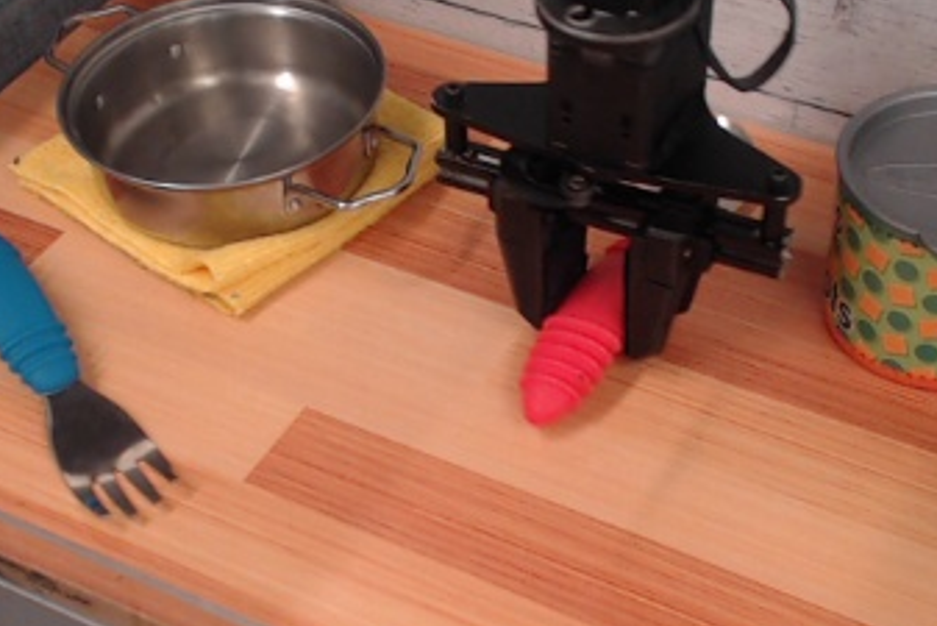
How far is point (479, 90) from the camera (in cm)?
45.7
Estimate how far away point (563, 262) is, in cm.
48.5
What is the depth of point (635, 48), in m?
0.40
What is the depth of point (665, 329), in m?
0.47
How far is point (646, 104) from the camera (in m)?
0.42
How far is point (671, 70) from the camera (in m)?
0.42
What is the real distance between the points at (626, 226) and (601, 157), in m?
0.03
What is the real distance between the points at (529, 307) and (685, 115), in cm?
7.3
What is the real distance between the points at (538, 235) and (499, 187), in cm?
1.7
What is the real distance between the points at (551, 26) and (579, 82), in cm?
2.1
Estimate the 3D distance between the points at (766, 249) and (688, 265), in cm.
2.1
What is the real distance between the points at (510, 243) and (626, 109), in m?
0.06
